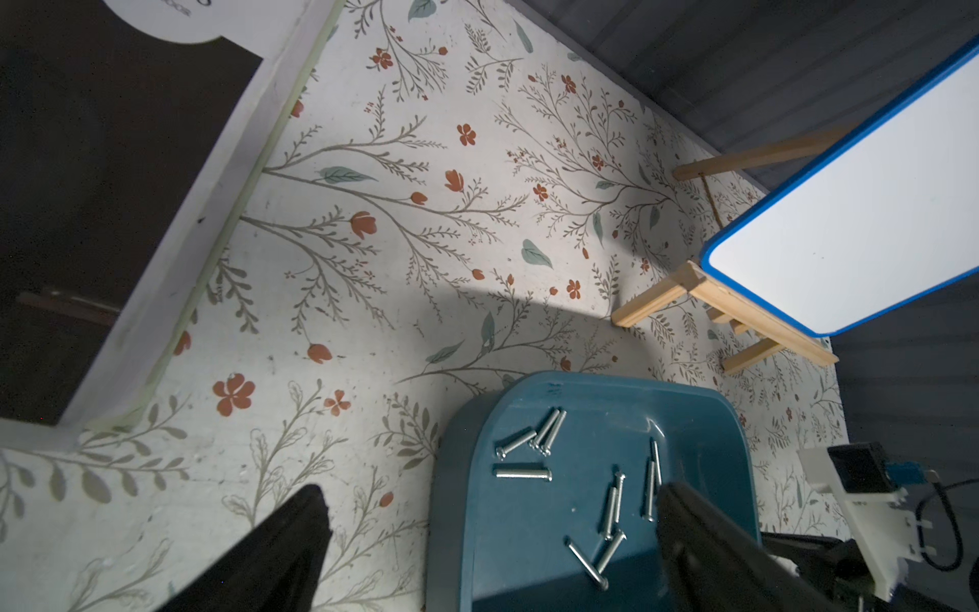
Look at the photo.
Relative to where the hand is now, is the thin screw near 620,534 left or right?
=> Right
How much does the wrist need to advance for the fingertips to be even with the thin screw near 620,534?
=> 9.0 centimetres
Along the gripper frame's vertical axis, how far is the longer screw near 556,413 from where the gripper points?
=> 8.3 centimetres down
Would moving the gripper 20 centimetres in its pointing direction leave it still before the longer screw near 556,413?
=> No
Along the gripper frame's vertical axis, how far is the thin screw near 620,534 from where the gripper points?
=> 16.3 centimetres down
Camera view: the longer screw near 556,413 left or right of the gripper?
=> Right
